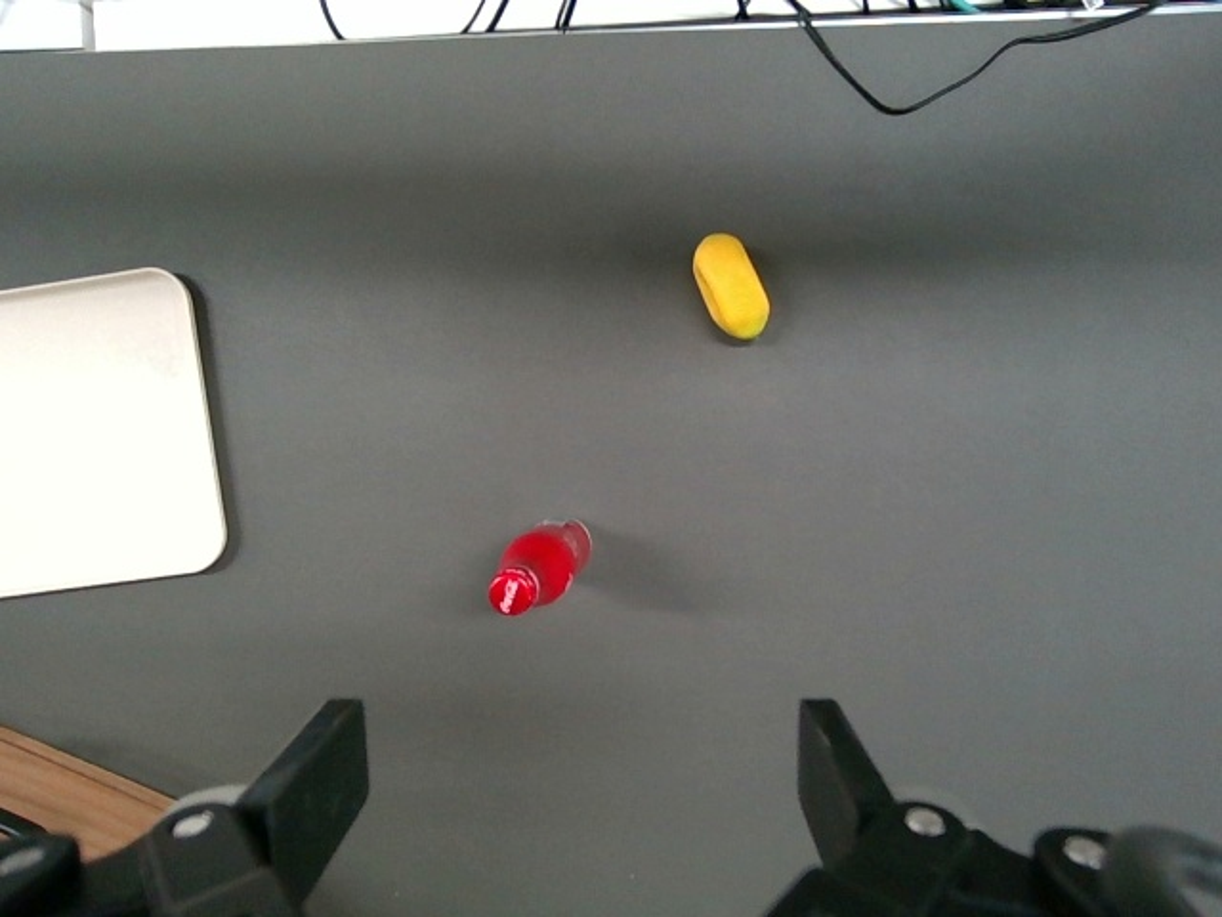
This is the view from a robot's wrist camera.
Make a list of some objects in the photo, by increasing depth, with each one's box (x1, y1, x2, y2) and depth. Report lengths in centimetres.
1. red bottle: [489, 520, 592, 615], 50.8 cm
2. yellow object: [693, 233, 769, 340], 57.4 cm

